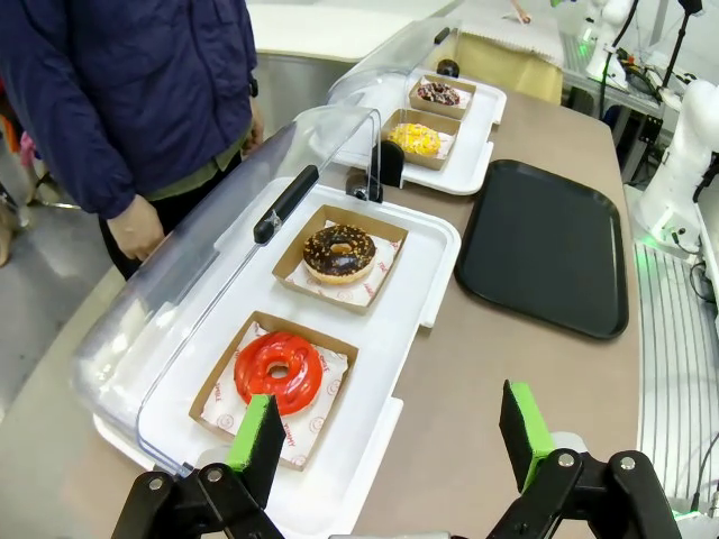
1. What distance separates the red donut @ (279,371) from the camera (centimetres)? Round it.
I'd estimate 42 cm.
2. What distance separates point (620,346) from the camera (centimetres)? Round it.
I'd estimate 47 cm.
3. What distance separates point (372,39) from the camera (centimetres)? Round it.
I'd estimate 115 cm.
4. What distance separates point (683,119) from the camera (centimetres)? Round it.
I'd estimate 64 cm.
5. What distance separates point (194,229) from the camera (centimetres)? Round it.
I'd estimate 32 cm.
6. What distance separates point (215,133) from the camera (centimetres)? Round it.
I'd estimate 66 cm.
